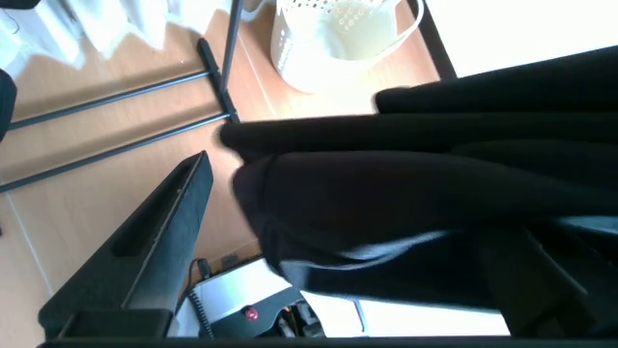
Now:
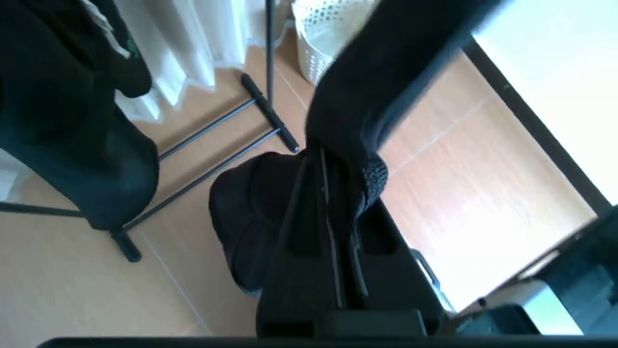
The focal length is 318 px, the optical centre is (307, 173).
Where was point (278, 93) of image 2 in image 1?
[238, 73]
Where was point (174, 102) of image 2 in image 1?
[101, 48]
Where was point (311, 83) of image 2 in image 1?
[278, 72]
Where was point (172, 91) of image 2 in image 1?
[102, 33]
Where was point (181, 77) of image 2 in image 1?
[119, 20]
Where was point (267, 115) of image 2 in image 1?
[219, 95]
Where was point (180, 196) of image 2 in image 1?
[81, 166]
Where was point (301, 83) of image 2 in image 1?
[268, 70]
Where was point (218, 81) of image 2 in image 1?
[169, 39]
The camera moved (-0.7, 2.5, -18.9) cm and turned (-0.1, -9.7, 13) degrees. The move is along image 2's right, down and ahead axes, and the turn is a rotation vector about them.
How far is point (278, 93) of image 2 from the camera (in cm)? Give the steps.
Same point in image 1: (238, 73)
Lens distortion: small
Corrected for the turn = (238, 73) rotated by (0.1, 9.7, -13) degrees = (272, 87)
Shift in x = 272 − 278 = -6 px, too small to triangulate
Estimated depth ≈ 140.1 cm
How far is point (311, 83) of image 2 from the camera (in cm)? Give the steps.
Same point in image 1: (278, 72)
Lens distortion: small
Corrected for the turn = (278, 72) rotated by (0.1, 9.7, -13) degrees = (310, 75)
Shift in y = 75 − 83 = -8 px, too small to triangulate
Estimated depth ≈ 140.8 cm
